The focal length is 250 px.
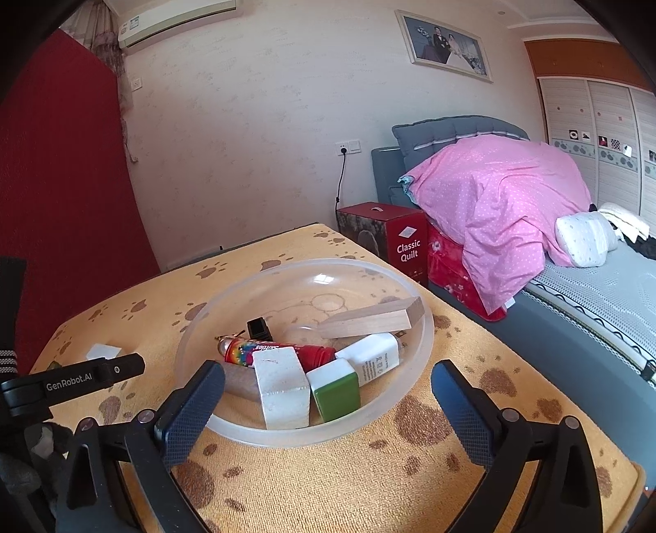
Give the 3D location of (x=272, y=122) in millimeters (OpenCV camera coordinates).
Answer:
(-352, -1022, 1282)

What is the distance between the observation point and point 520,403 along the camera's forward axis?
0.13 meters

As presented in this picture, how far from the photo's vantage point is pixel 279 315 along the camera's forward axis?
0.28 m

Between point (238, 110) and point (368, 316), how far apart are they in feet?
5.25

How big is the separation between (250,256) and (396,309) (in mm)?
353

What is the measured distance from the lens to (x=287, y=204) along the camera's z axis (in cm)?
152.1

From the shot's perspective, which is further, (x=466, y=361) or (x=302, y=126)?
(x=302, y=126)

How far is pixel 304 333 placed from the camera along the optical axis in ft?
0.81

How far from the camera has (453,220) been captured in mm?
1089

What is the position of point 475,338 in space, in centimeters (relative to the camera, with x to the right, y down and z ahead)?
(13.2, 4.5, 19.9)

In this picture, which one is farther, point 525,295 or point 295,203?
point 295,203

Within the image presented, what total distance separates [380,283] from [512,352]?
16.2 centimetres

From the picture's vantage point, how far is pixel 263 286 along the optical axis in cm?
30.1

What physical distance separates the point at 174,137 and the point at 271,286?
1499 mm

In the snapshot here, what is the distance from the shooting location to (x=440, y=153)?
1.33 metres

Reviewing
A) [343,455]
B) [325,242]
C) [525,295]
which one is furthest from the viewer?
[525,295]

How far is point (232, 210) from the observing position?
4.696ft
